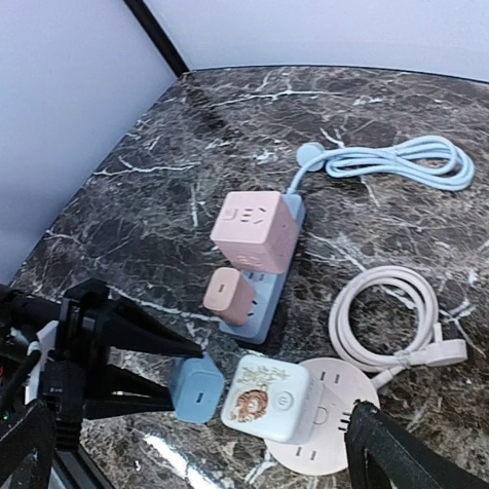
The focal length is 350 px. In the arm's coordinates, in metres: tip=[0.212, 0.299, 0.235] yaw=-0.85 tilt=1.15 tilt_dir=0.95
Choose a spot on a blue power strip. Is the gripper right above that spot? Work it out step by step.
Blue power strip: pixel (268, 285)
Where the gripper would land: (320, 451)
Offset right in the image ≈ -0.030 m
Offset up in the image ≈ 0.165 m
Image right, in the arm's axes = (cos(yaw), sin(yaw)) = (cos(-0.85), sin(-0.85)) = (0.660, -0.751)
Image up, in the arm's axes = (-sin(yaw), cos(yaw)) = (0.751, 0.660)
Move = offset right · image right + offset up · image up = -0.030 · (0.660, -0.751) + 0.165 · (0.751, 0.660) = (0.104, 0.131) m
Goal = tip + move = (0.212, 0.299) + (0.104, 0.131) = (0.316, 0.430) m
Length of the move = √(0.104² + 0.131²) = 0.167 m
Lined up (within 0.02 m)? 0.167 ≥ 0.02, so no
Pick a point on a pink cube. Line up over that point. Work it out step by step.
Pink cube: pixel (255, 230)
Where the gripper would land: (320, 451)
Offset right in the image ≈ -0.019 m
Offset up in the image ≈ 0.187 m
Image right, in the arm's axes = (cos(yaw), sin(yaw)) = (cos(-0.85), sin(-0.85)) = (0.660, -0.751)
Image up, in the arm's axes = (-sin(yaw), cos(yaw)) = (0.751, 0.660)
Move = offset right · image right + offset up · image up = -0.019 · (0.660, -0.751) + 0.187 · (0.751, 0.660) = (0.128, 0.138) m
Goal = tip + move = (0.212, 0.299) + (0.128, 0.138) = (0.340, 0.437) m
Length of the move = √(0.128² + 0.138²) = 0.188 m
Lined up already (within 0.02 m)? 0.188 ≥ 0.02, so no
